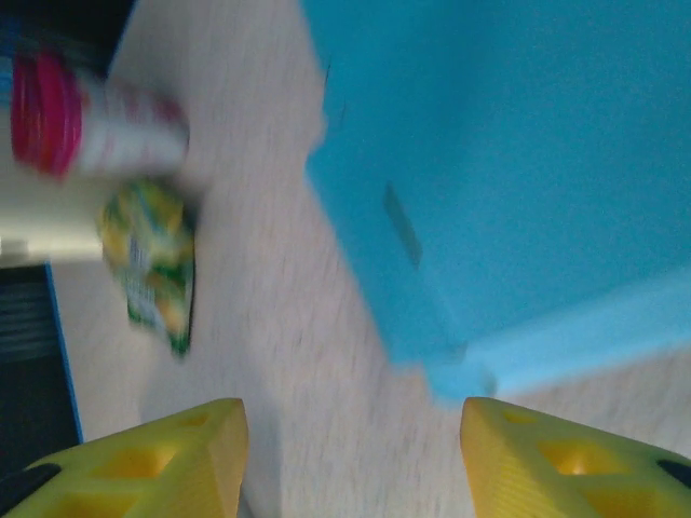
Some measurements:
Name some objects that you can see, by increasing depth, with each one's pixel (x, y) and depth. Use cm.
1. blue box: [504, 187], 18.5 cm
2. green yellow snack bag: [148, 244], 33.4 cm

